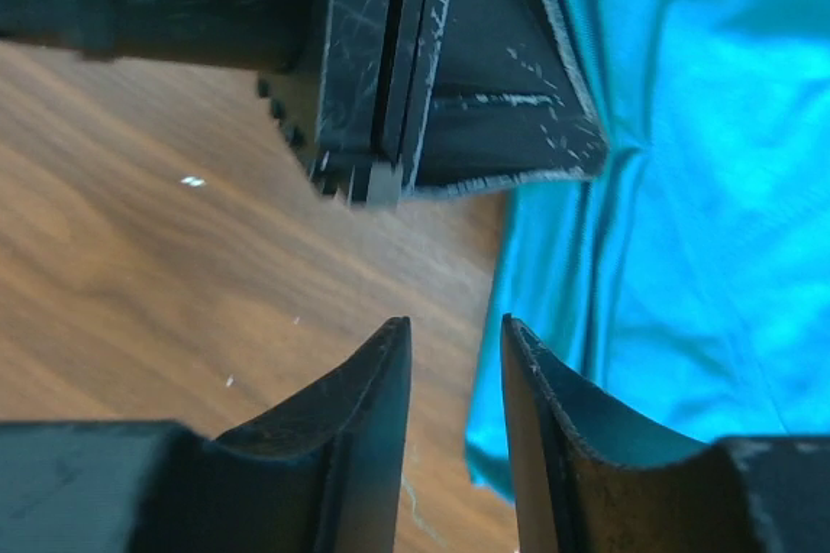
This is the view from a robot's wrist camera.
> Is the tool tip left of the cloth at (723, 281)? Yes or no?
yes
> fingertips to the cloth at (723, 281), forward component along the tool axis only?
0.041 m
